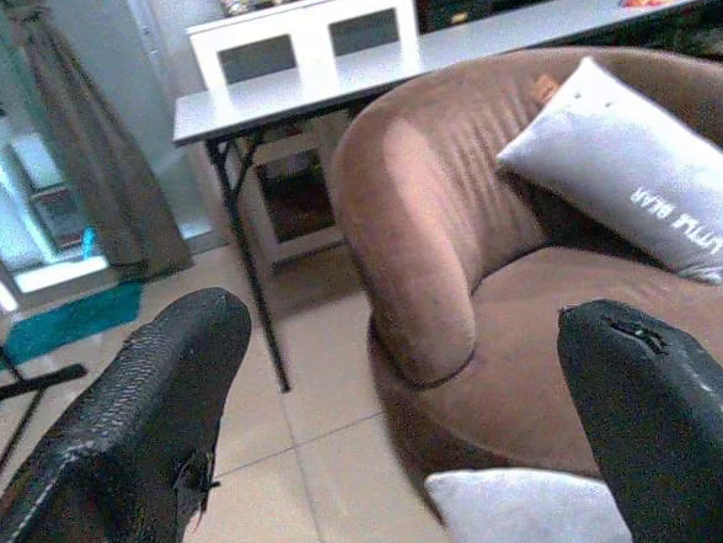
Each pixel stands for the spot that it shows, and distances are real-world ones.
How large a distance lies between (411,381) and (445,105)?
51.2 centimetres

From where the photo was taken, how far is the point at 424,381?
780mm

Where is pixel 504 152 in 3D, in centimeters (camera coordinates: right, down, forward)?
(26.3, -21.9, 92.6)

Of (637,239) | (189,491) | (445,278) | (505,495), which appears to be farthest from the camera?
(637,239)

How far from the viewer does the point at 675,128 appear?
0.855 meters

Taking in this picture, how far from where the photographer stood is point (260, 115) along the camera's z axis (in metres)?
1.034

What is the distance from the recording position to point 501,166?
3.092 feet

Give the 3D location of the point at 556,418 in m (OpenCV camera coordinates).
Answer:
(0.260, 0.195, 0.665)

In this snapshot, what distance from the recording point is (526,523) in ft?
1.886

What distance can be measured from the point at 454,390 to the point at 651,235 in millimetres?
422

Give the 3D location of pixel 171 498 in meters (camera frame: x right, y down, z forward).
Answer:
(-0.027, 0.032, 0.070)

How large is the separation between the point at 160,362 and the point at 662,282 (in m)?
0.912

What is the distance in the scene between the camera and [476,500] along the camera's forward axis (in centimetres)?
60.8

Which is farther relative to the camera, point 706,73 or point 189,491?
point 706,73

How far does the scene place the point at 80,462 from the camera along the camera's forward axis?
57 mm

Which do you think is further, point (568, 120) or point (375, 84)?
point (375, 84)

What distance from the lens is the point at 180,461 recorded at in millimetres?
71

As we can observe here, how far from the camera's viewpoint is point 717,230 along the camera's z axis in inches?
31.22

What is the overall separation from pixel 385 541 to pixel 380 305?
1.702 feet

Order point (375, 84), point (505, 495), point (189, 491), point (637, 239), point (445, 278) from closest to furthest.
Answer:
1. point (189, 491)
2. point (505, 495)
3. point (445, 278)
4. point (637, 239)
5. point (375, 84)

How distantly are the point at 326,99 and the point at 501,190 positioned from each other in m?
0.402

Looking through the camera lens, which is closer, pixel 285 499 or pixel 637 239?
pixel 637 239
